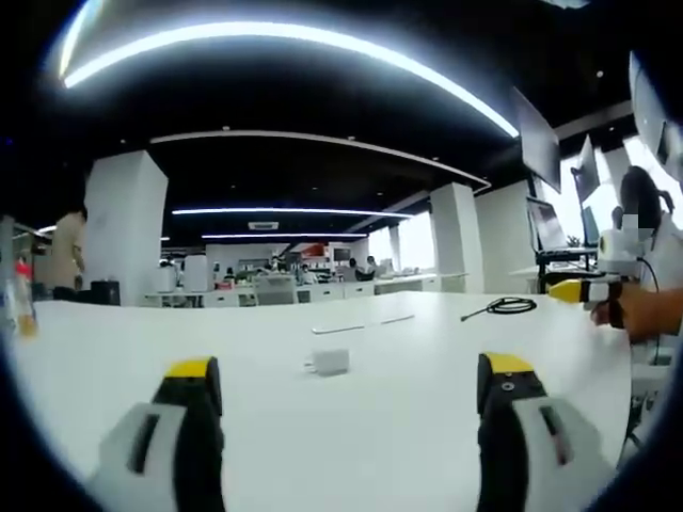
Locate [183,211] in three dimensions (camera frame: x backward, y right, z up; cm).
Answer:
(-394.8, -360.3, 95.9)

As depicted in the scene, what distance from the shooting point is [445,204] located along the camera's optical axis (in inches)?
173.61

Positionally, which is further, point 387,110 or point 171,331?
point 387,110

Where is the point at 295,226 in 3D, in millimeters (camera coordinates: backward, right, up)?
(-5747, -1335, 744)

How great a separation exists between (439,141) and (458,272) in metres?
2.53

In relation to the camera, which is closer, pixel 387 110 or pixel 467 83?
pixel 467 83

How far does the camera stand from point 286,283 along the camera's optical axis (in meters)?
2.05

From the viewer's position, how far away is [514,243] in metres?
3.83

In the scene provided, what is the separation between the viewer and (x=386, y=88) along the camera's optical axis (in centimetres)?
195.6

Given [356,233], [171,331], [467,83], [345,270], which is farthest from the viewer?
[356,233]

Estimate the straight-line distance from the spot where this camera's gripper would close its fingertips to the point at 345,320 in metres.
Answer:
0.53

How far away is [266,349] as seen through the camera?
0.40 meters

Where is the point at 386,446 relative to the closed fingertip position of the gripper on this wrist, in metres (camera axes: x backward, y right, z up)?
(-0.003, 0.034, -0.100)

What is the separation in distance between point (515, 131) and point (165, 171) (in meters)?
5.23

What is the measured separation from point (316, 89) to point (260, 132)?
2.896ft

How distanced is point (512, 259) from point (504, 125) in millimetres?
3019

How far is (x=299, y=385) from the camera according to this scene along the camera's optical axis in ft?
0.81

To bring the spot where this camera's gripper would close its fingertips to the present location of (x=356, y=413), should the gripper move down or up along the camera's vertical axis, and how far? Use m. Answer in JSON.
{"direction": "down", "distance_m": 0.106}

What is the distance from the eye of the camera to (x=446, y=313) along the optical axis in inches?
23.35

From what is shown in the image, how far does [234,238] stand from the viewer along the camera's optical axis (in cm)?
531.8

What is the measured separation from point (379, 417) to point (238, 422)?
5.40 inches

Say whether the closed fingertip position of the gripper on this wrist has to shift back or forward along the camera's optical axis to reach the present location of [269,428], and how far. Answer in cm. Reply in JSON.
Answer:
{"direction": "forward", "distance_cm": 2.9}

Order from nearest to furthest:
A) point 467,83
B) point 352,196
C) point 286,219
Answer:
1. point 467,83
2. point 352,196
3. point 286,219

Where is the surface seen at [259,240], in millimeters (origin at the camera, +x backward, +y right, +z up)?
(-5501, -2224, 377)

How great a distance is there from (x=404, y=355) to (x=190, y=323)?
64.6 centimetres

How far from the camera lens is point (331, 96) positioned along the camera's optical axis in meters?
2.04
